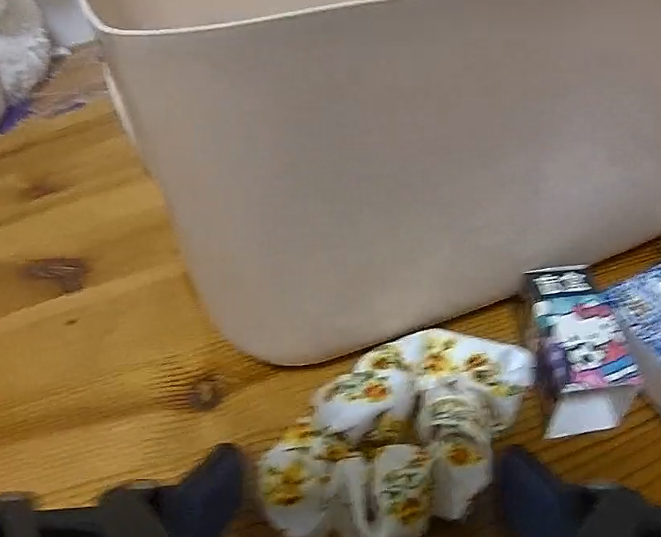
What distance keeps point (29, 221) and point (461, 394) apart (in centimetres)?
25.2

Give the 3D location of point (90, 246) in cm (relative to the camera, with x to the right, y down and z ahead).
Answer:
(-11.4, -1.2, 26.8)

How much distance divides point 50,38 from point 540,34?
566mm

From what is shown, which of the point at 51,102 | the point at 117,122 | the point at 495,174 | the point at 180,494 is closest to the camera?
the point at 180,494

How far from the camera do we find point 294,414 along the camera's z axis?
184 mm

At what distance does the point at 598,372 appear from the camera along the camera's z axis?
155 millimetres

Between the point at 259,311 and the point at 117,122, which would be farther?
the point at 117,122

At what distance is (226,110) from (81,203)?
21.0 cm

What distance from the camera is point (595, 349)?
0.526 ft

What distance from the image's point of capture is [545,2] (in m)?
0.12

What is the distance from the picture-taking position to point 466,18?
0.12 m

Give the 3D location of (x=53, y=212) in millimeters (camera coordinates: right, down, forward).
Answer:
(-150, -32, 298)

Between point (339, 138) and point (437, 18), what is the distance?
1.36 inches

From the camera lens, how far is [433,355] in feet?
0.54

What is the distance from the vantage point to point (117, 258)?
0.26 meters

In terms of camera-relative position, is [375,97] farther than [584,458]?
No

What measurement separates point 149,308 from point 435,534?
0.463ft

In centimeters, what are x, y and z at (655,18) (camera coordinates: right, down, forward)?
(8.7, -7.1, 13.6)

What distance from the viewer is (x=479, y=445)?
0.451 ft

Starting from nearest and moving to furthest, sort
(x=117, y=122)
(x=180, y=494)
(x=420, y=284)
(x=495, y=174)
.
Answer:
1. (x=180, y=494)
2. (x=495, y=174)
3. (x=420, y=284)
4. (x=117, y=122)

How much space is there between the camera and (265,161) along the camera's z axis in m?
0.13

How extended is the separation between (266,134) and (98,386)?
123 millimetres
